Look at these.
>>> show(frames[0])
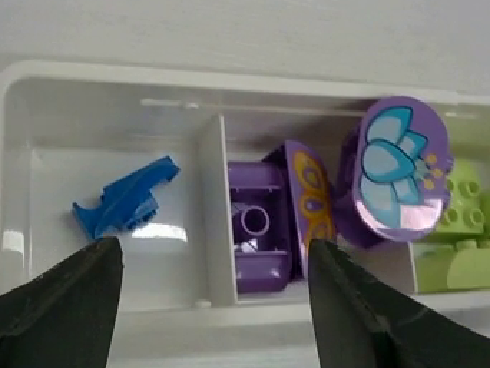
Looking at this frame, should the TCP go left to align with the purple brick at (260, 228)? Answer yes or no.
no
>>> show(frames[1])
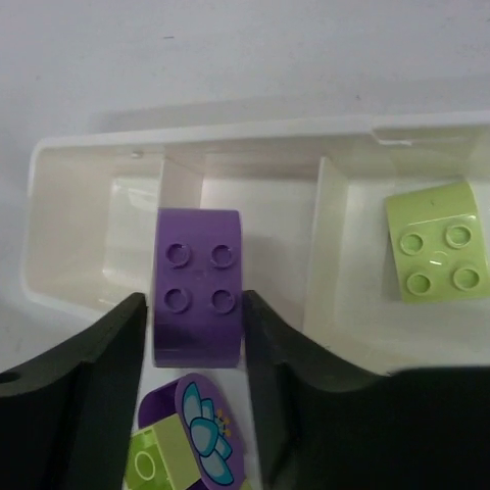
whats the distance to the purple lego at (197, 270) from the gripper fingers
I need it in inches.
around 0.5 in
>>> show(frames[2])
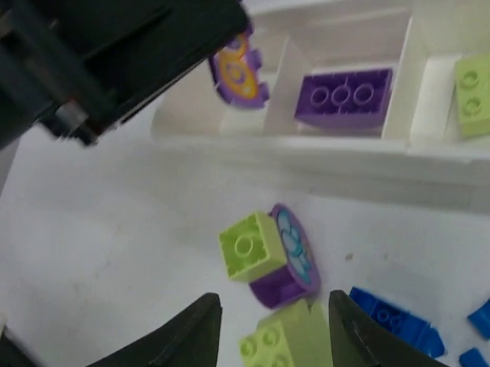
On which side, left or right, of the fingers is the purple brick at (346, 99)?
right
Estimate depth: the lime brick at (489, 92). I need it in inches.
around 8.7 in
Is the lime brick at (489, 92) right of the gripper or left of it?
right
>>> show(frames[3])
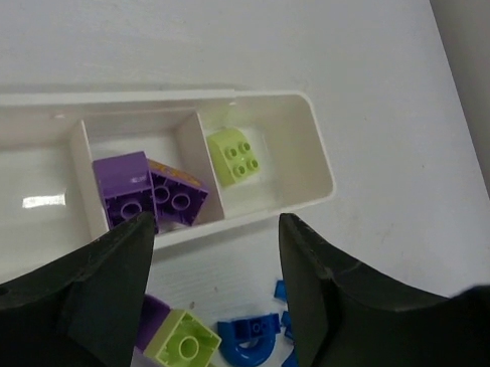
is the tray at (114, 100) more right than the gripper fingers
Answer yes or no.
no
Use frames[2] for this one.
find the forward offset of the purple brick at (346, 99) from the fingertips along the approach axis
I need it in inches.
around 6.3 in
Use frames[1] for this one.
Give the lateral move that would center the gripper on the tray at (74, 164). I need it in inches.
left 3.2 in
